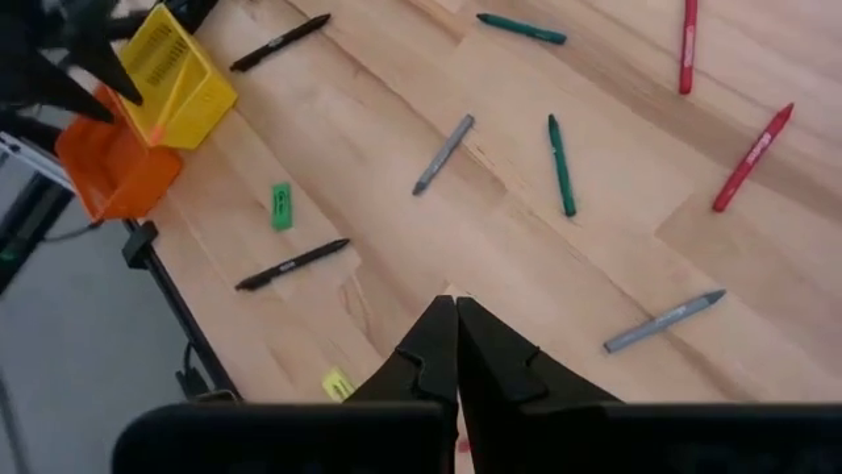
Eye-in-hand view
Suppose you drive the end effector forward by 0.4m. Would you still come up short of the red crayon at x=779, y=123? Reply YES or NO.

NO

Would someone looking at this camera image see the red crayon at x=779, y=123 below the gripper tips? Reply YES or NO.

NO

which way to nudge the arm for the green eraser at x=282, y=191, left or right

left

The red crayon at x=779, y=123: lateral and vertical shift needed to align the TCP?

right 0.243m; up 0.029m

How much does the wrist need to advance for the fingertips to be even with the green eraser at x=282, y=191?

about 0.351m

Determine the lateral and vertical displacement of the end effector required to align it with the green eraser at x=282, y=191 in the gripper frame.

left 0.157m; down 0.056m

